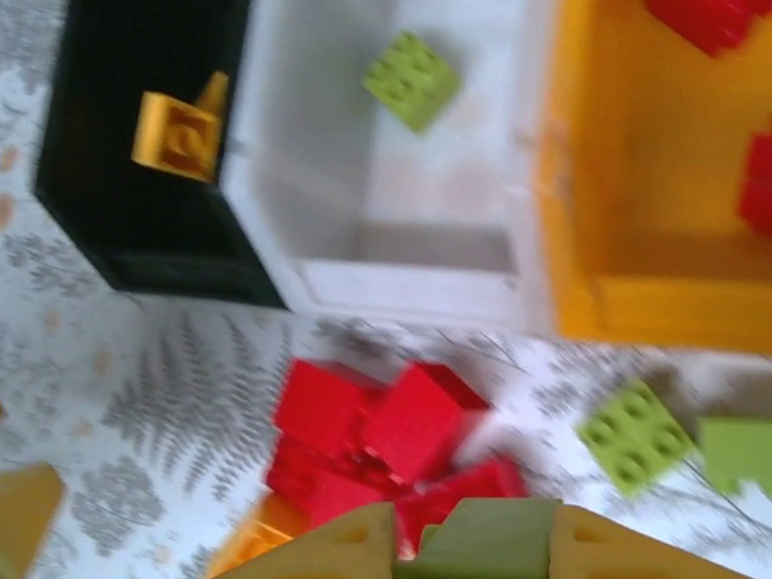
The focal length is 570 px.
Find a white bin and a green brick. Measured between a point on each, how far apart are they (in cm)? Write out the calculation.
White bin: at (372, 219), depth ≈ 27.6 cm
Green brick: at (410, 79), depth ≈ 25.4 cm
Difference in the image plane ≈ 6.2 cm
Depth difference = 27.6 - 25.4 = 2.2 cm
Total distance = √(difference in the image plane² + depth difference²) = √(6.2² + 2.2²) = 6.6 cm
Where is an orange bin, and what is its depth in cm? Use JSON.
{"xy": [655, 263], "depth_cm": 22.1}
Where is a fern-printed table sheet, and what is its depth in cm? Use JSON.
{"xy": [144, 397], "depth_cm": 32.7}
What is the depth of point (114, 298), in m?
0.346
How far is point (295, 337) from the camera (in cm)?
29.0
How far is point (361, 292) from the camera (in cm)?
23.2
